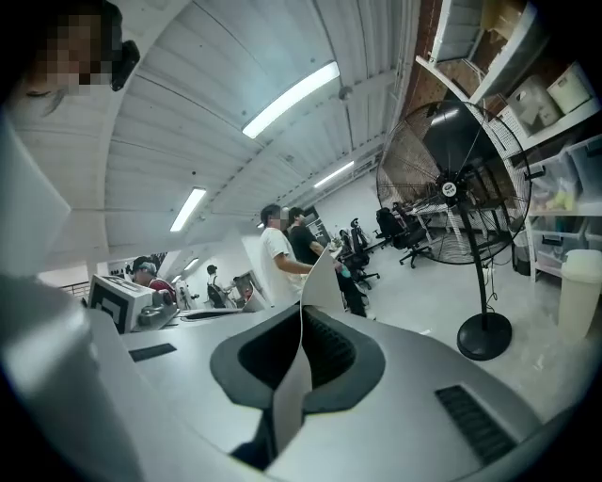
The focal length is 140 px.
Input: Does the spot at pixel [258, 220] appear deeper in the image than the spot at pixel [180, 198]?
Output: yes
Input: Checking: how far is the spot at pixel [363, 204] from my camera right now?
Output: approx. 4.76 metres
Input: Is the spot at pixel [305, 197] at less than 10 metres from the camera?
Output: yes
Input: At what distance from the camera does the spot at pixel [328, 191] appear?
Output: approx. 5.05 metres
Input: What depth would a depth sensor at the camera report for the spot at pixel [229, 229]?
Output: approx. 4.35 metres
